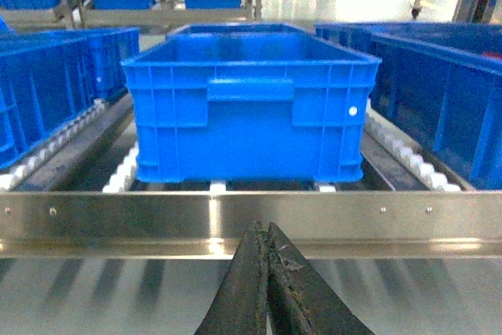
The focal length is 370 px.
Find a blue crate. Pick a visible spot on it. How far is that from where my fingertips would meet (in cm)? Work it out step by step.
Where the fingertips would meet: at (253, 248), depth ~ 10.1 cm
Blue crate: at (258, 106), depth ~ 46.5 cm
Forward = object depth - fingertip depth = 46.5 - 10.1 = 36.4 cm
Right of the fingertips ~ 3.8 cm
Down from the fingertips ~ -9.7 cm
Distance = sqrt(forward**2 + right**2 + down**2) = sqrt(36.4**2 + 3.8**2 + (-9.7)**2) = 37.9 cm
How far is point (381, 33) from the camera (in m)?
0.816
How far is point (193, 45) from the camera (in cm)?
84.0
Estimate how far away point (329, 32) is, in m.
1.066
